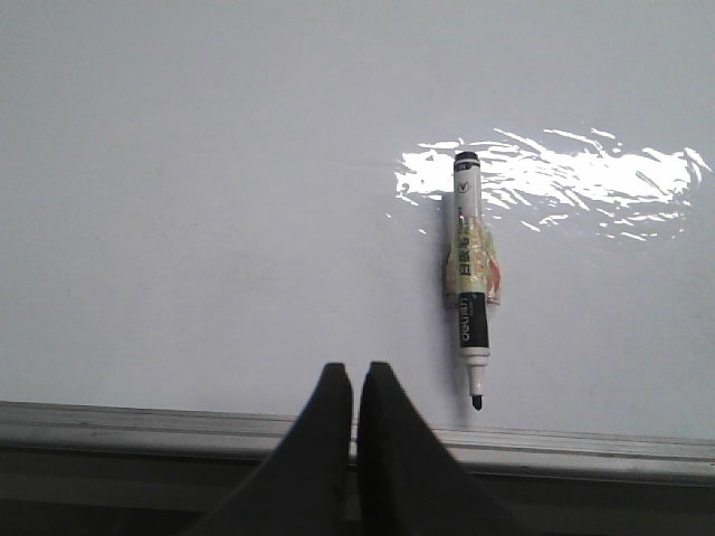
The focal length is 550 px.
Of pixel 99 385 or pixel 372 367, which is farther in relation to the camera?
pixel 99 385

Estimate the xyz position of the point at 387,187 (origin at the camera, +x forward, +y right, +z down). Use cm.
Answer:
(33.0, 1.7, -3.5)

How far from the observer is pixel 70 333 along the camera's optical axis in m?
0.294

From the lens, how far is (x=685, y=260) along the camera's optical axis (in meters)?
0.320

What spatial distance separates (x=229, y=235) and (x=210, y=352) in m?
0.067

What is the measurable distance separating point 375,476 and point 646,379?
261 mm

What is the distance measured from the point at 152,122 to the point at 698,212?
0.333m

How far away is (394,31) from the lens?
1.207 ft

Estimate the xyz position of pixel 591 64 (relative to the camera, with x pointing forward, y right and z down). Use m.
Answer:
(0.364, 0.153, -0.119)

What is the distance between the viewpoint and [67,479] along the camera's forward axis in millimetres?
270

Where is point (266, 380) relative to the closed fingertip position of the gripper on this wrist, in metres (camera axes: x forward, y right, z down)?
(0.172, -0.048, 0.037)

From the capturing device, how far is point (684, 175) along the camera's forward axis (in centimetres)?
33.7

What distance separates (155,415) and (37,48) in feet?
0.807

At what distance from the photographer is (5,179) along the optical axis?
1.058 feet

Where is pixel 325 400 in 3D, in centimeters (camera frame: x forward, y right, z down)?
(9.4, -0.6, 2.6)

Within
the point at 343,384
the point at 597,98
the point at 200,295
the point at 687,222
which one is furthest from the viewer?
the point at 597,98

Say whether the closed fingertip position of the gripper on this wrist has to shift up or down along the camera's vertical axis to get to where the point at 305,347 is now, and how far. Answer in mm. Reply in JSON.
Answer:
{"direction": "down", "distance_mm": 22}

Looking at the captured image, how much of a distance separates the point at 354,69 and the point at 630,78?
0.179 m

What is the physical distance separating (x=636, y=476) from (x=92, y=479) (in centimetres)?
26.7

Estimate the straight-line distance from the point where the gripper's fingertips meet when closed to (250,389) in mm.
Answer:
184

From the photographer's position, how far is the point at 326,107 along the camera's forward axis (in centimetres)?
34.7

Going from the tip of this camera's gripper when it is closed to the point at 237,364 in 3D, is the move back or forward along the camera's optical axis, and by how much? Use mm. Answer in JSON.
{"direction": "forward", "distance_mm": 175}

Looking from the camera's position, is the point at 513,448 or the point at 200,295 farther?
the point at 200,295

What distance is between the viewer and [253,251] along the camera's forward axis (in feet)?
1.026

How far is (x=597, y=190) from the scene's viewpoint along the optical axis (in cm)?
33.3

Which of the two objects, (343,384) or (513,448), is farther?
(513,448)

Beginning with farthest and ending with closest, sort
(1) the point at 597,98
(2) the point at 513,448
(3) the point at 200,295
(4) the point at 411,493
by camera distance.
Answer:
(1) the point at 597,98, (3) the point at 200,295, (2) the point at 513,448, (4) the point at 411,493
